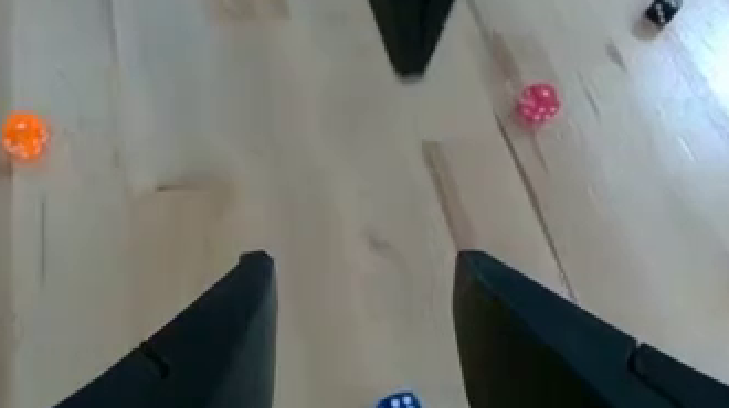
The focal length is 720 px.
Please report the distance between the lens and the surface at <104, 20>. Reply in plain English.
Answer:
The z-distance from the camera to the surface at <104, 20> is 33.4 cm.
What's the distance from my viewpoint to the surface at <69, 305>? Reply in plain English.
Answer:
From the viewpoint of this photo, the surface at <69, 305> is 26.4 cm away.
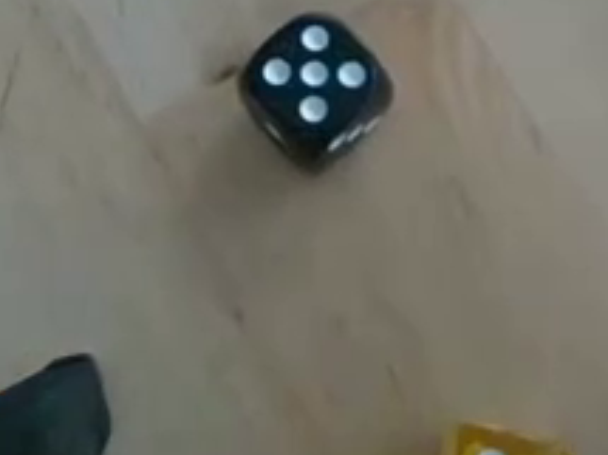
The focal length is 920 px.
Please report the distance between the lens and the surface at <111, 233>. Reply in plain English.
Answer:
The z-distance from the camera to the surface at <111, 233> is 11.7 cm.
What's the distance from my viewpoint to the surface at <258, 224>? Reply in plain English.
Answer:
From the viewpoint of this photo, the surface at <258, 224> is 11.6 cm away.
